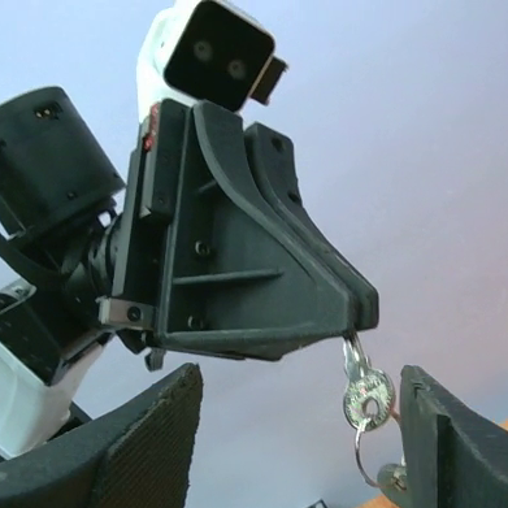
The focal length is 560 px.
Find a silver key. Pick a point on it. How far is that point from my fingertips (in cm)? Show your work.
Where the fingertips would meet: pixel (301, 381), depth ≈ 14.9 cm
Silver key: pixel (368, 393), depth ≈ 15.9 cm
Forward = object depth − fingertip depth = 15.9 − 14.9 = 1.0 cm
Right of the fingertips ≈ 1.9 cm
Down from the fingertips ≈ 0.5 cm
Distance = √(forward² + right² + down²) = √(1.0² + 1.9² + 0.5²) = 2.2 cm
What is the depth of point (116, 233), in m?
0.261
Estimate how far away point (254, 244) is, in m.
0.204
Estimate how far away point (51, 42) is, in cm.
60.6
